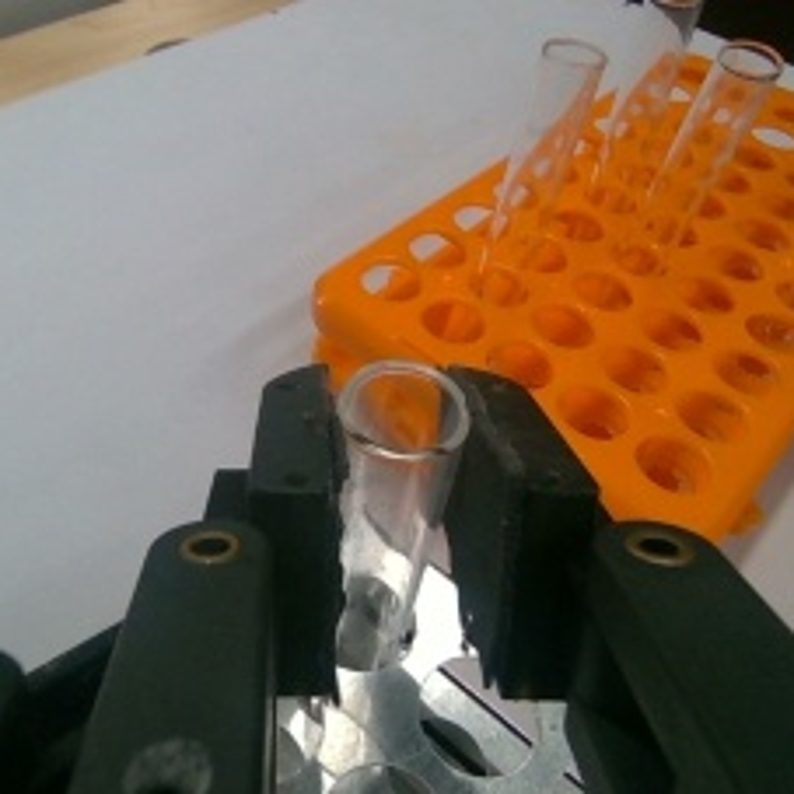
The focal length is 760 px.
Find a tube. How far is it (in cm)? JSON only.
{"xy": [400, 407], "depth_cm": 10.0}
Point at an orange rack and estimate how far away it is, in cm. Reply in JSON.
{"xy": [680, 362], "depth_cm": 20.6}
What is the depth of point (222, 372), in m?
0.26
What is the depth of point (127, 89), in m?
0.37
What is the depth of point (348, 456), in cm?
9.1
